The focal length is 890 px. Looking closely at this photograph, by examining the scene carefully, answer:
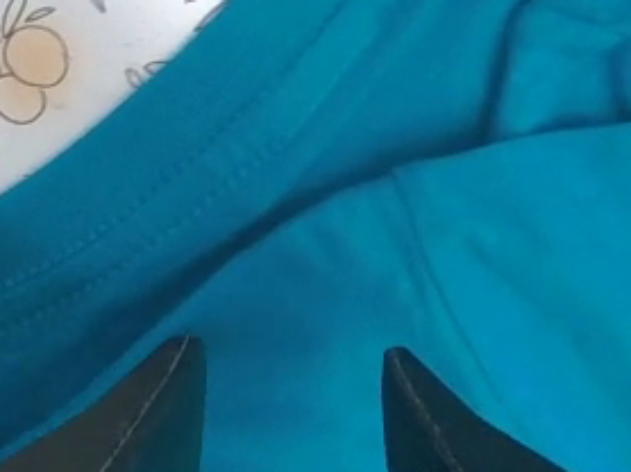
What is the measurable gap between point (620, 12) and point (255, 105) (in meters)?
0.064

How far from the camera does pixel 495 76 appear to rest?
0.509 ft

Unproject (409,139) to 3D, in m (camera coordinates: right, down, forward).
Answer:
(0.016, -0.017, 0.156)

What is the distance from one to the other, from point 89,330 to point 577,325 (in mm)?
90

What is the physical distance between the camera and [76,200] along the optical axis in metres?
0.148

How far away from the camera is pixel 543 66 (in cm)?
15.4

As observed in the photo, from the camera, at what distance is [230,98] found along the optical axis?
0.148 m

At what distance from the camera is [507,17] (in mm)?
152

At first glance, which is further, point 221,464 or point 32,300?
point 221,464

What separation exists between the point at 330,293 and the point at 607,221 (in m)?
0.052

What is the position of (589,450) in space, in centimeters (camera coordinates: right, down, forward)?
(5.5, 4.3, 17.9)

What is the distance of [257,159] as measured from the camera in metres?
0.151

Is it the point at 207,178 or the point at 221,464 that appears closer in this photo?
the point at 207,178

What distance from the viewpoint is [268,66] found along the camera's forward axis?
148mm

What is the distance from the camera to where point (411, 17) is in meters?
0.149

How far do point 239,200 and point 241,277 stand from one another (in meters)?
0.014

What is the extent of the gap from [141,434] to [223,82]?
0.067m

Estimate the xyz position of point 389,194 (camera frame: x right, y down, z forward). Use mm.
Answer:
(13, -7, 152)

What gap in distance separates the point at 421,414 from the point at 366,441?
69mm

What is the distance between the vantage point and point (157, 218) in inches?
5.95
